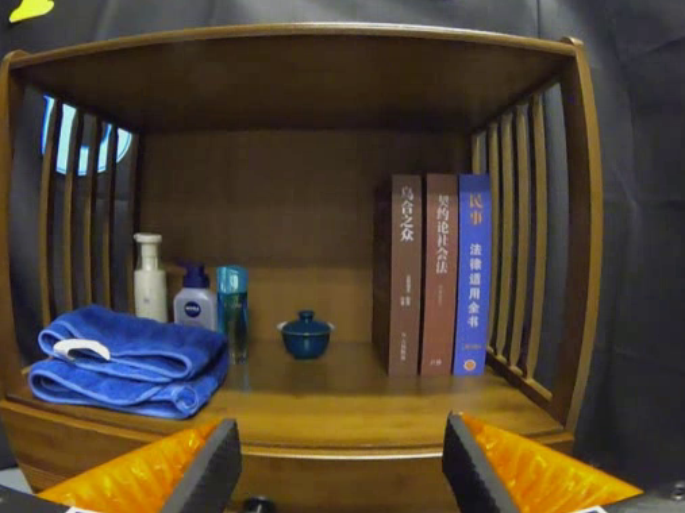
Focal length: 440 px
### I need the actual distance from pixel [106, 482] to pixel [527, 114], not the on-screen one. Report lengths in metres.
About 0.529 m, straight-line.

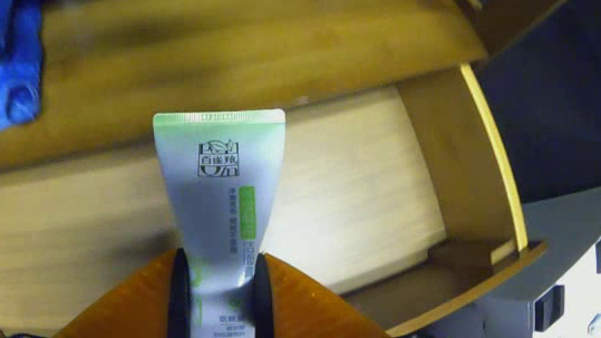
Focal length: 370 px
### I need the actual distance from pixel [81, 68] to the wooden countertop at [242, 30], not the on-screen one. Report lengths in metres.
About 0.105 m, straight-line.

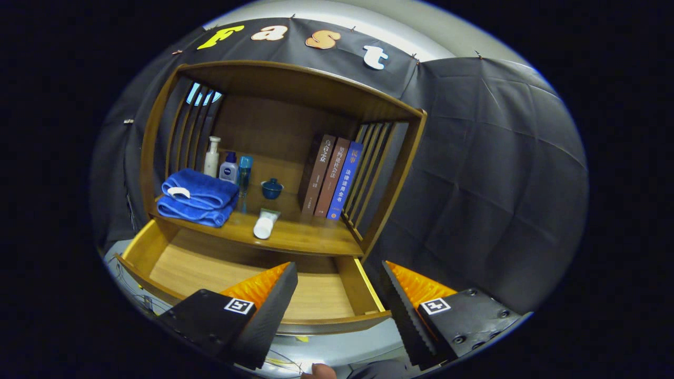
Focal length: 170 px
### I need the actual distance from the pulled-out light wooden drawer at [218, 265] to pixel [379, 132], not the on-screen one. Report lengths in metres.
About 0.571 m, straight-line.

